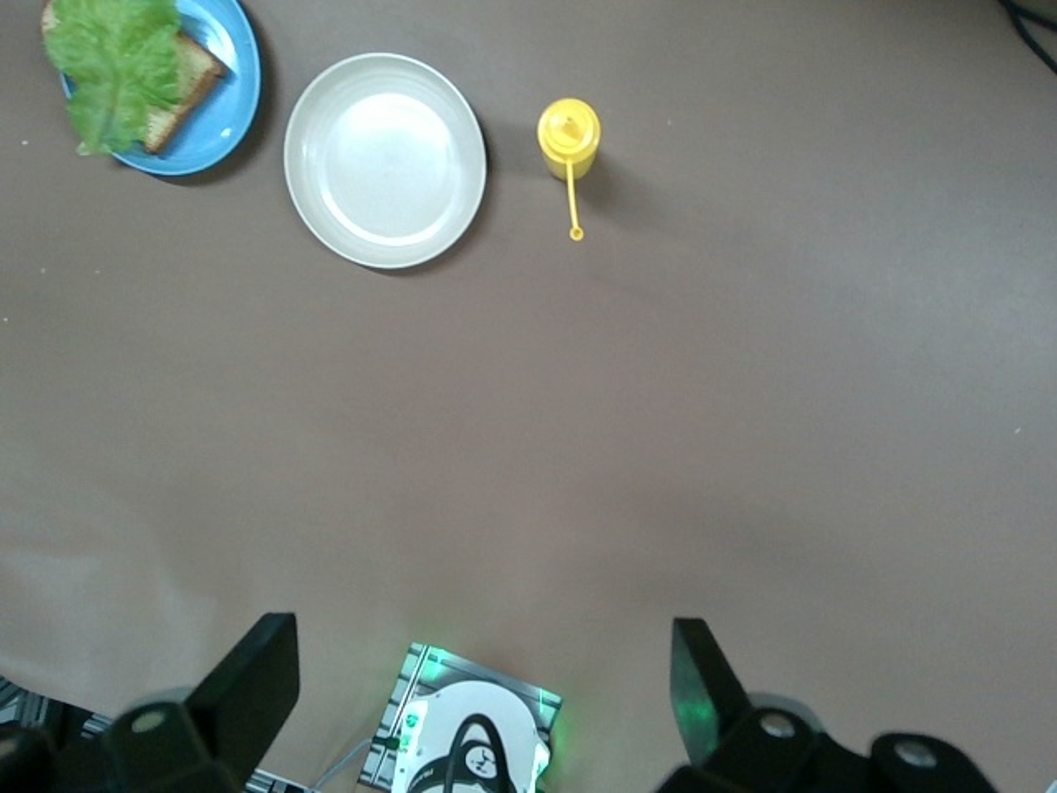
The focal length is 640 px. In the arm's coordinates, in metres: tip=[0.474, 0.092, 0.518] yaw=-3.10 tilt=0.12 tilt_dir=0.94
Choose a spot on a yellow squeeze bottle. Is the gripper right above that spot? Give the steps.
Yellow squeeze bottle: pixel (570, 128)
Going straight down, the gripper lands at: (554, 353)
Offset right in the picture: about 0.017 m
Offset up in the picture: about 0.193 m
Picture right, in the arm's axes = (cos(yaw), sin(yaw)) = (cos(-3.10), sin(-3.10)) = (-0.999, -0.042)
Picture up, in the arm's axes = (-sin(yaw), cos(yaw)) = (0.042, -0.999)
Move = offset right * picture right + offset up * picture up = 0.017 * (-0.999, -0.042) + 0.193 * (0.042, -0.999) = (-0.009, -0.194) m
Target = tip + move = (0.474, 0.092) + (-0.009, -0.194) = (0.465, -0.102) m
Length of the move = sqrt((-0.009)^2 + (-0.194)^2) = 0.194 m
Lined up (within 0.02 m)? 0.194 >= 0.02, so no
